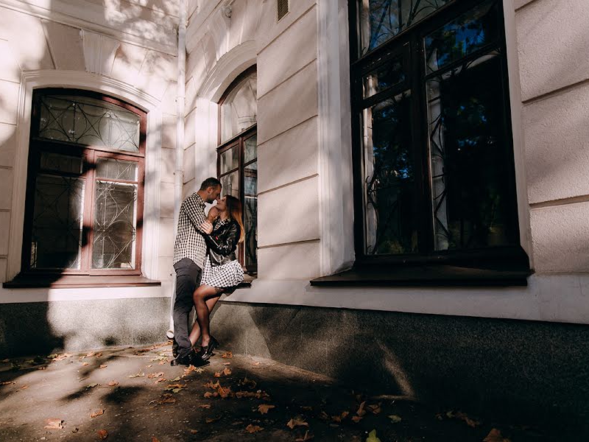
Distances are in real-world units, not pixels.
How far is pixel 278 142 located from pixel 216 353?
2499mm

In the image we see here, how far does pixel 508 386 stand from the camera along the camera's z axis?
2450mm

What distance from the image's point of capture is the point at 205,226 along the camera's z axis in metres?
4.60

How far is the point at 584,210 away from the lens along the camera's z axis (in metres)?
2.22

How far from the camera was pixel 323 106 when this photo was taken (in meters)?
3.99

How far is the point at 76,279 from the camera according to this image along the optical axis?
5.81m

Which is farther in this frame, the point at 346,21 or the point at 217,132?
the point at 217,132

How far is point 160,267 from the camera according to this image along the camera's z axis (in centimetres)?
646

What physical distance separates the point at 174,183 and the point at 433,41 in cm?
449

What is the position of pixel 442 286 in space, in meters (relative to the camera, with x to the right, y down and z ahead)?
(0.96, 0.43, 2.81)

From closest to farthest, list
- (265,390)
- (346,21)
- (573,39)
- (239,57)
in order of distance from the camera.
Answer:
(573,39) → (265,390) → (346,21) → (239,57)

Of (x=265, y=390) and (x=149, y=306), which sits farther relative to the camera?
(x=149, y=306)

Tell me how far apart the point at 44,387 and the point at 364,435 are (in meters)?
3.00

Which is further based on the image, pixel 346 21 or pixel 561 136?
pixel 346 21

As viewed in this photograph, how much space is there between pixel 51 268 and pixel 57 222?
622 mm

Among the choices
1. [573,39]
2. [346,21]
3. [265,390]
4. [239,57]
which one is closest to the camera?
[573,39]

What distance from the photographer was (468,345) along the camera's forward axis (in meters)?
2.64

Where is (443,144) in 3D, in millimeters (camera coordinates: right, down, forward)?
(1135, -586, 3295)

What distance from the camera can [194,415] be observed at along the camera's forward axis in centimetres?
290

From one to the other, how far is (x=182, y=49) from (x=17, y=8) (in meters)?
2.22

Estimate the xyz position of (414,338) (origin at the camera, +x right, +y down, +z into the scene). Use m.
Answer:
(0.82, 0.80, 2.96)

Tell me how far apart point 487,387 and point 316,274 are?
1732 millimetres

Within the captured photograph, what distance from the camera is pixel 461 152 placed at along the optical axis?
315 centimetres
